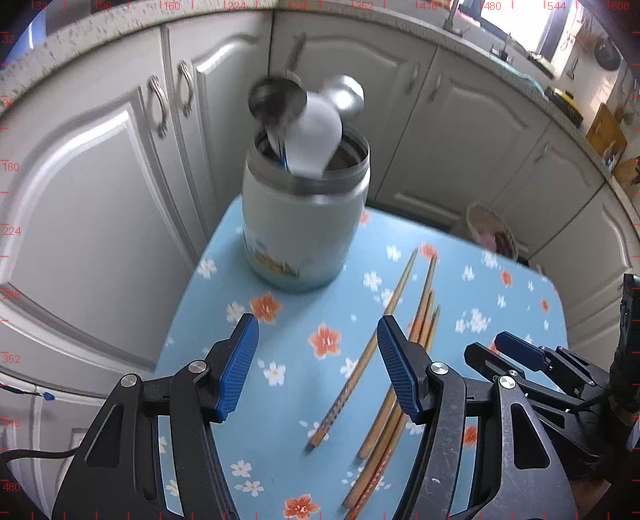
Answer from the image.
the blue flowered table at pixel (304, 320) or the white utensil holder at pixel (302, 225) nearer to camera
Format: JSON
{"value": "white utensil holder"}

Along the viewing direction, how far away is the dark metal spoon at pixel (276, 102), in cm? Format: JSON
{"value_cm": 14.0}

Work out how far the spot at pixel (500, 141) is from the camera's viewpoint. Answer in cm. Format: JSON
{"value_cm": 57.2}

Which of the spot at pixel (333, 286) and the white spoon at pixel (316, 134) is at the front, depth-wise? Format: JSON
{"value": "white spoon at pixel (316, 134)"}

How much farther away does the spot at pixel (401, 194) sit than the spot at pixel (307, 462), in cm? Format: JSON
{"value_cm": 74.9}

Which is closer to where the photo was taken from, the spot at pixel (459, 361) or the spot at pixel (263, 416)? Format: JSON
{"value": "spot at pixel (263, 416)"}

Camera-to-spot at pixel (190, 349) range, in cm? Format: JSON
{"value_cm": 19.1}

